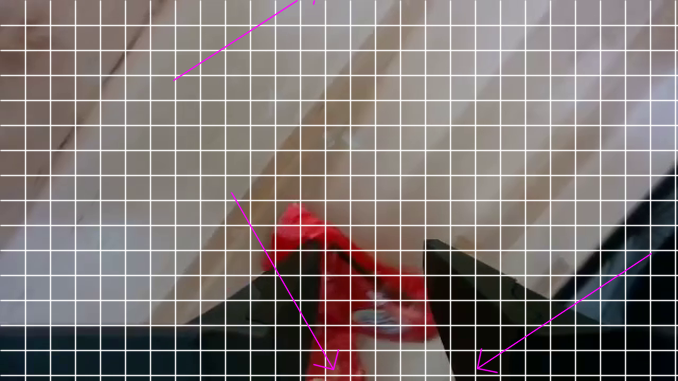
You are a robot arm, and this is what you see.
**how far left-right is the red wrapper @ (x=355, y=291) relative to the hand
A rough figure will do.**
5 millimeters left

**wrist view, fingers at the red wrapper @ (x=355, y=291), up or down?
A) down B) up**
A

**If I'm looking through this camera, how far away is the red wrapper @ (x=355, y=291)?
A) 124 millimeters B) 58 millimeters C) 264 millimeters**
A

